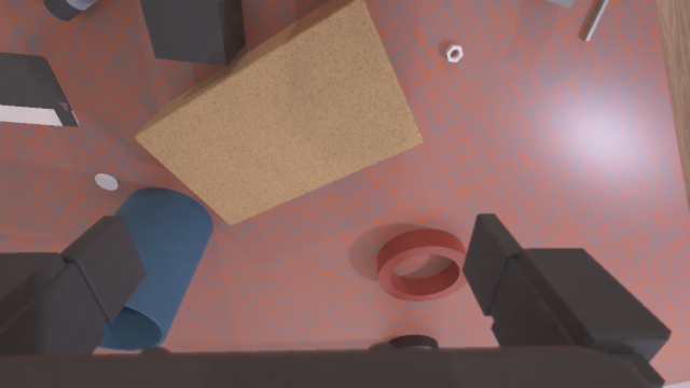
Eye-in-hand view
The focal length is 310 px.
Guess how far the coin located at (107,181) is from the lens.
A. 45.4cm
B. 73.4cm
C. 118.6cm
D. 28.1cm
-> D
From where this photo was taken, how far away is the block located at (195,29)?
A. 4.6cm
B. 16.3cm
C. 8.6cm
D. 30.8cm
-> B
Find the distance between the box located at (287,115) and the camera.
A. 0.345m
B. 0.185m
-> B
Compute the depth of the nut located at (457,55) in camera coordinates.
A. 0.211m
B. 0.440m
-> A
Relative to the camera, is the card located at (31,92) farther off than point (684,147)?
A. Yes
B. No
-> B
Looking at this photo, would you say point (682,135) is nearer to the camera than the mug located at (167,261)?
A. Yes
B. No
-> B
